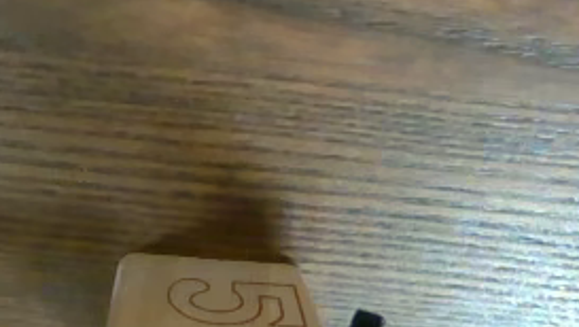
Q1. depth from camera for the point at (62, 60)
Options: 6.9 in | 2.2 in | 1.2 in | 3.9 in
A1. 3.9 in

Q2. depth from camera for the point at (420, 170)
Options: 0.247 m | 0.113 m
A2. 0.113 m

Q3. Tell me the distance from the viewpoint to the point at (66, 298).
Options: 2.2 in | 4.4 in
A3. 4.4 in

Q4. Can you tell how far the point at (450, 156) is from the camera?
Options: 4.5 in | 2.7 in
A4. 4.5 in

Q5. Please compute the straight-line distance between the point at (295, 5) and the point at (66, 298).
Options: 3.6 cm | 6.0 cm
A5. 6.0 cm

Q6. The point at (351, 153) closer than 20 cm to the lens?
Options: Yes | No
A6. Yes

